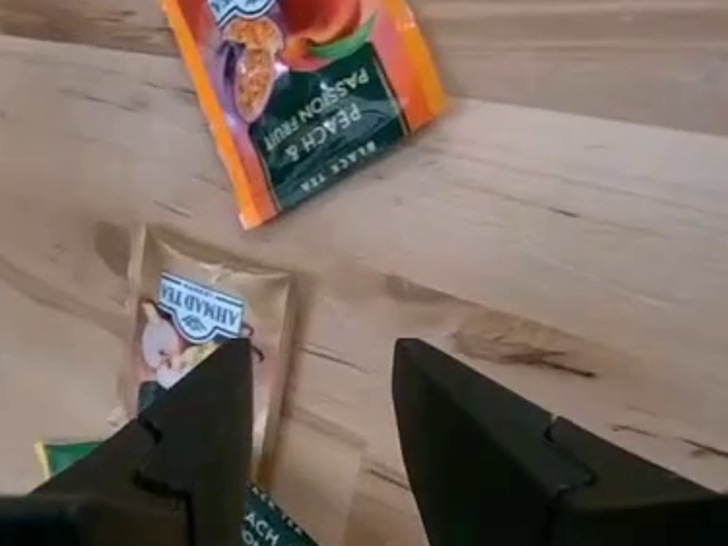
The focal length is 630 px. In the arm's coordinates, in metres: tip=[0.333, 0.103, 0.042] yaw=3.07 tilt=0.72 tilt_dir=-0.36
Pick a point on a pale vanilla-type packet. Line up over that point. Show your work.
Pale vanilla-type packet: at (208, 298)
Spot straight below the gripper: (449, 310)
Offset right in the image ≈ -0.070 m
Offset up in the image ≈ -0.007 m
Image right, in the arm's axes = (cos(yaw), sin(yaw)) = (cos(3.07), sin(3.07)) = (-0.997, 0.072)
Image up, in the arm's axes = (-sin(yaw), cos(yaw)) = (-0.072, -0.997)
Move = offset right × image right + offset up × image up = -0.070 × (-0.997, 0.072) + (-0.007) × (-0.072, -0.997) = (0.070, 0.002) m
New position = tip + move = (0.333, 0.103) + (0.070, 0.002) = (0.403, 0.105) m
Distance to move = √(0.070² + 0.002²) = 0.070 m
Lined up before moving (within 0.02 m)? 0.070 ≥ 0.02, so no
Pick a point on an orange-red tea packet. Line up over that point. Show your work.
Orange-red tea packet: at (297, 37)
Spot straight below the gripper: (449, 310)
Offset right in the image ≈ -0.042 m
Offset up in the image ≈ 0.063 m
Image right, in the arm's axes = (cos(yaw), sin(yaw)) = (cos(3.07), sin(3.07)) = (-0.997, 0.072)
Image up, in the arm's axes = (-sin(yaw), cos(yaw)) = (-0.072, -0.997)
Move = offset right × image right + offset up × image up = -0.042 × (-0.997, 0.072) + 0.063 × (-0.072, -0.997) = (0.037, -0.066) m
New position = tip + move = (0.333, 0.103) + (0.037, -0.066) = (0.370, 0.037) m
Distance to move = √(0.037² + (-0.066)²) = 0.076 m
Lined up before moving (within 0.02 m)? 0.076 ≥ 0.02, so no
